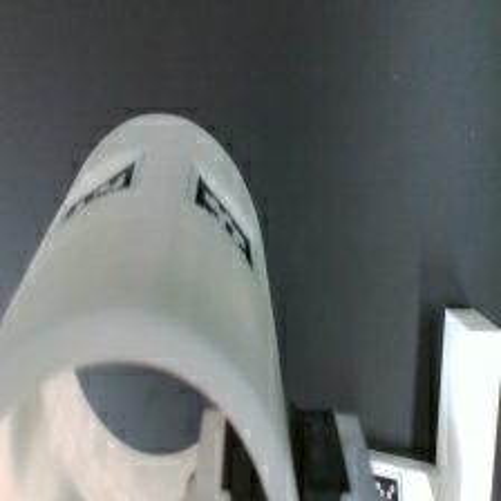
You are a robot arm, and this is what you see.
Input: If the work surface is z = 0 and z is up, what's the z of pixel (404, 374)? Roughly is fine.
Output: Roughly 0 inches.
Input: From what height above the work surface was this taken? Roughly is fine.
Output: Roughly 9 inches.
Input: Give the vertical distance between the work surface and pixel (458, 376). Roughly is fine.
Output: Roughly 1 inch.
